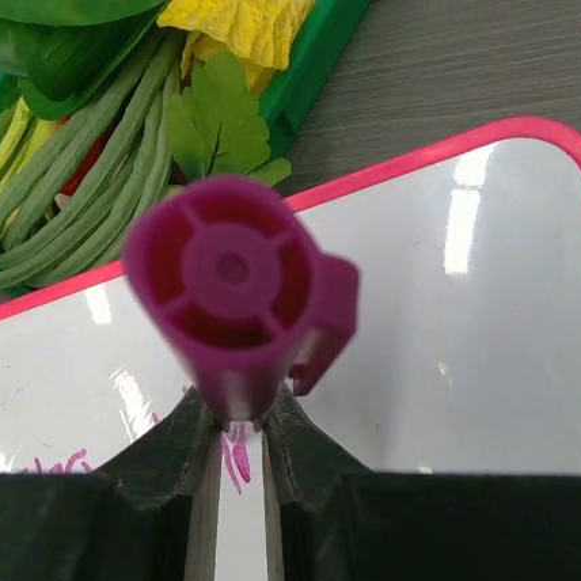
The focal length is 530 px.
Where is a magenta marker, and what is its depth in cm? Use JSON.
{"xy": [254, 311], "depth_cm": 6.2}
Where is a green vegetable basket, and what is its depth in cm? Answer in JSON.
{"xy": [293, 91], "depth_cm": 33.1}
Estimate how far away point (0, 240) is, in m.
0.336
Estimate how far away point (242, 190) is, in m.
0.063
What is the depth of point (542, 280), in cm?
16.5
